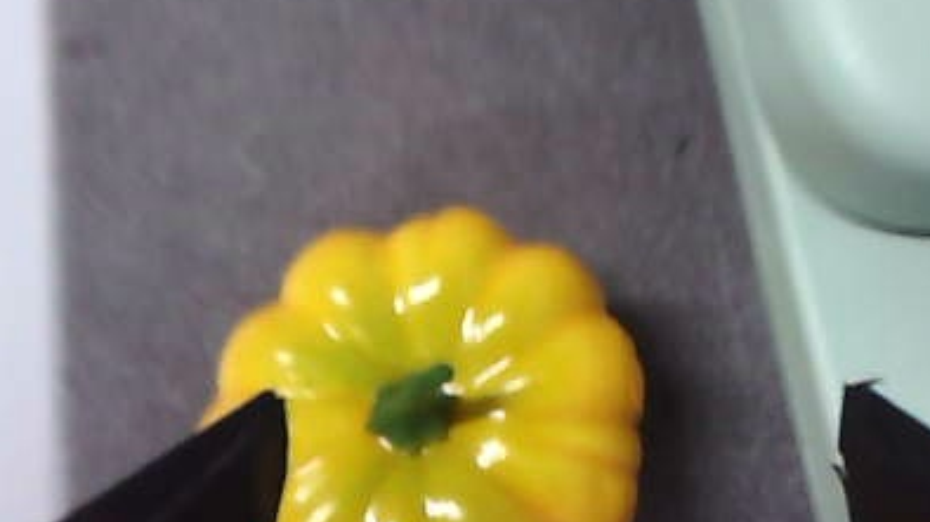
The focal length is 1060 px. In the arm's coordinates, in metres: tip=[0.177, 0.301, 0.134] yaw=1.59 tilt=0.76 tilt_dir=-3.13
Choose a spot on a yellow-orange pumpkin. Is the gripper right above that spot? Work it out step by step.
Yellow-orange pumpkin: pixel (437, 433)
Going straight down, the gripper lands at: (559, 478)
Gap right in the picture ≈ -0.021 m
Gap up in the picture ≈ 0.007 m
Picture right, in the arm's axes = (cos(yaw), sin(yaw)) = (cos(1.59), sin(1.59)) = (-0.019, 1.000)
Picture up, in the arm's axes = (-sin(yaw), cos(yaw)) = (-1.000, -0.019)
Move = gap right × picture right + gap up × picture up = -0.021 × (-0.019, 1.000) + 0.007 × (-1.000, -0.019) = (-0.007, -0.021) m
Target = tip + move = (0.177, 0.301) + (-0.007, -0.021) = (0.170, 0.280) m
Distance to move = √((-0.007)² + (-0.021)²) = 0.022 m
Lined up (within 0.02 m)? 0.022 ≥ 0.02, so no
